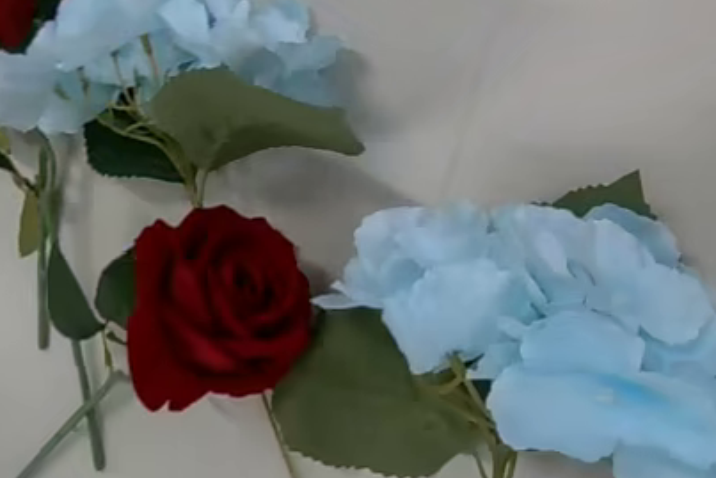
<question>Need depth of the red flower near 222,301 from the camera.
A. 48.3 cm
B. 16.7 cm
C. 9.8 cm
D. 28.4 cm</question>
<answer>D.</answer>
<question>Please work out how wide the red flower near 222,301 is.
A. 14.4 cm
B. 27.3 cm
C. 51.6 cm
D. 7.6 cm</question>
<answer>D.</answer>
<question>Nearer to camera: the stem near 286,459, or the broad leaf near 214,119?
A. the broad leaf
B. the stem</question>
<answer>A.</answer>
